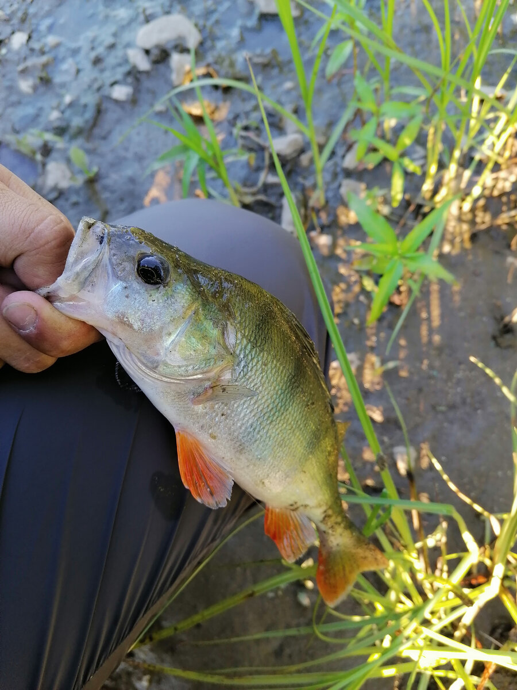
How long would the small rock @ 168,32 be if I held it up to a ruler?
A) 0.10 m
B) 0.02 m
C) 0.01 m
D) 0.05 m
D
